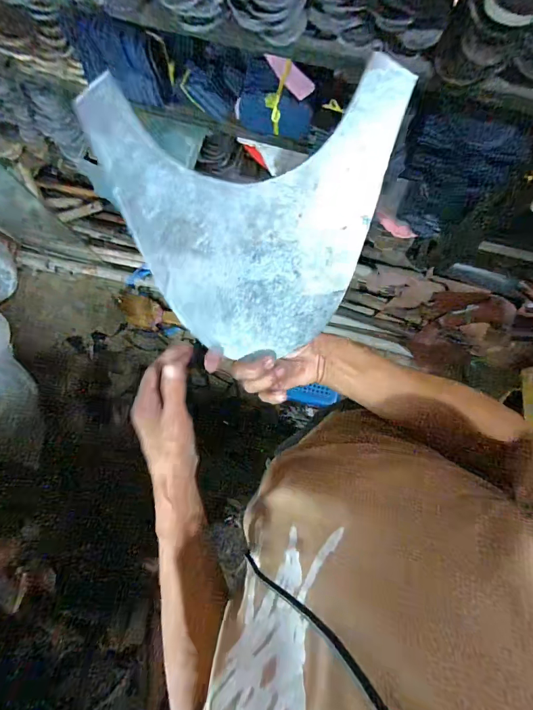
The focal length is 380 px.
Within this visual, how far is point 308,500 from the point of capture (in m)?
0.342

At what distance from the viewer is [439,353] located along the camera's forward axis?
124.2cm

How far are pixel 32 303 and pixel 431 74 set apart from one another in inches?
58.19

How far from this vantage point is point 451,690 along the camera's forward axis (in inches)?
5.63

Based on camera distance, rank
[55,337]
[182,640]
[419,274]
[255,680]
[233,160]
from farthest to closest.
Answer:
[55,337] → [419,274] → [233,160] → [182,640] → [255,680]

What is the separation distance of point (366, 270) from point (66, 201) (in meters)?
1.115

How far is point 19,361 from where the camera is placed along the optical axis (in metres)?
1.483

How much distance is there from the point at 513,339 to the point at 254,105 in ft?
3.219

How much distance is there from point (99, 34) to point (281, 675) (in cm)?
89.4

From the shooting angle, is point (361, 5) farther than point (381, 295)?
No

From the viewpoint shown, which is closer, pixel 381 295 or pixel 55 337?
pixel 381 295

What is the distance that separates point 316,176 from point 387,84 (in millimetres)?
96

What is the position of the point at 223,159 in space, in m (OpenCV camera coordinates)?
(-0.111, -0.506, 0.977)

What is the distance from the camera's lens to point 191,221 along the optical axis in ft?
1.218

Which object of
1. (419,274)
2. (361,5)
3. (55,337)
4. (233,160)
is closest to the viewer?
(361,5)

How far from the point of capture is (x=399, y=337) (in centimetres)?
130.1

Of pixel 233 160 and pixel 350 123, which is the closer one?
pixel 350 123

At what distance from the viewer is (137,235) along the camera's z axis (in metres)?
0.375

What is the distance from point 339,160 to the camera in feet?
1.181

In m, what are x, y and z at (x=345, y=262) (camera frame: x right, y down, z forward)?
(0.079, -0.093, 0.380)

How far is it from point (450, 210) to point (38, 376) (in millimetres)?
1495

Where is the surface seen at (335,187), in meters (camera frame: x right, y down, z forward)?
(0.067, -0.162, 0.366)

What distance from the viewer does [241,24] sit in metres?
0.545
